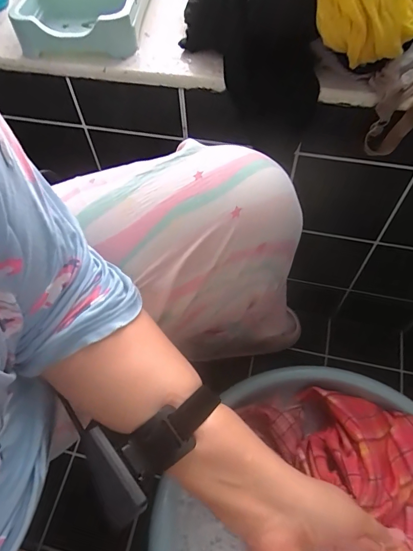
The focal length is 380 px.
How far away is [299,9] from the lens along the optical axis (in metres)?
0.374

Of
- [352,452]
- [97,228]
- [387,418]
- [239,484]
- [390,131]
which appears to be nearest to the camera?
[239,484]

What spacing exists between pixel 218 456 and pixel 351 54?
0.374m

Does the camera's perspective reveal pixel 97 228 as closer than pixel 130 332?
No

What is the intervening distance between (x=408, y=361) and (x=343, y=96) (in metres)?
0.602

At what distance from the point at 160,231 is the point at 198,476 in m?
0.195

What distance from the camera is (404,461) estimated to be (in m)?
0.499

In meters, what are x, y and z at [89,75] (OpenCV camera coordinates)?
(-0.143, -0.242, 0.464)

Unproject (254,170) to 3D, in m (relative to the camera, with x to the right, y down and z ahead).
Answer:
(0.042, -0.091, 0.335)

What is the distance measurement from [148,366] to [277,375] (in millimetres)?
339

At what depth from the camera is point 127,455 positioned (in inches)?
11.03

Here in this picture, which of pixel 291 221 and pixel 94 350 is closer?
pixel 94 350

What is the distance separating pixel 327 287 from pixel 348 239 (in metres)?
0.145

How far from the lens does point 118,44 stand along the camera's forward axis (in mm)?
441

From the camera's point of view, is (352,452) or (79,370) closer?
(79,370)

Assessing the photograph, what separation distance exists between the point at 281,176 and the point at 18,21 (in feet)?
1.182

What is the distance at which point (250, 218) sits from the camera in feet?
1.081

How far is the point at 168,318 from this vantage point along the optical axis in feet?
1.169

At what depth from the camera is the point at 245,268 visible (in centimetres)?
34.8

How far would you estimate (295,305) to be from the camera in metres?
0.804

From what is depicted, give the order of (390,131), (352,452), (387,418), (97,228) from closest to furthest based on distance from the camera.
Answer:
1. (97,228)
2. (390,131)
3. (352,452)
4. (387,418)

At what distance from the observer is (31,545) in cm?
61.4

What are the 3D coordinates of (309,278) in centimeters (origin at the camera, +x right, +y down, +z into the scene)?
(19.1, 0.8, 70.8)
